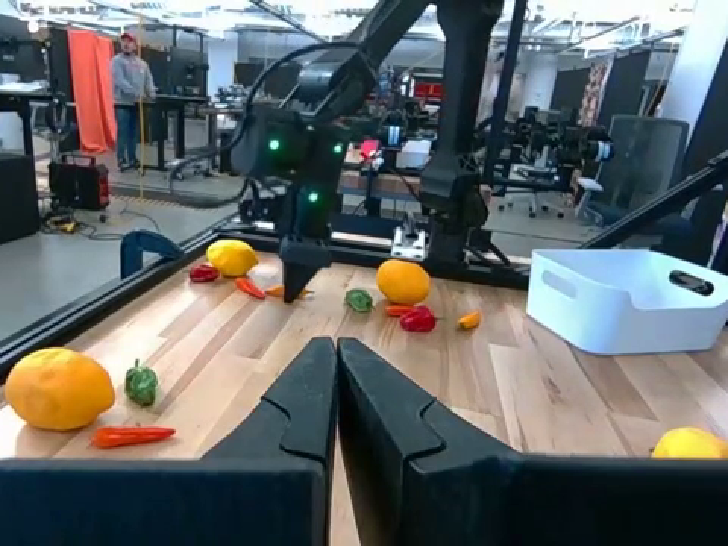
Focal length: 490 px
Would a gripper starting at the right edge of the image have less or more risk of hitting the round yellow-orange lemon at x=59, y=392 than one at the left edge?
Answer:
Less
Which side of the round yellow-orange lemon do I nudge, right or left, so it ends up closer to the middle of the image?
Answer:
Left
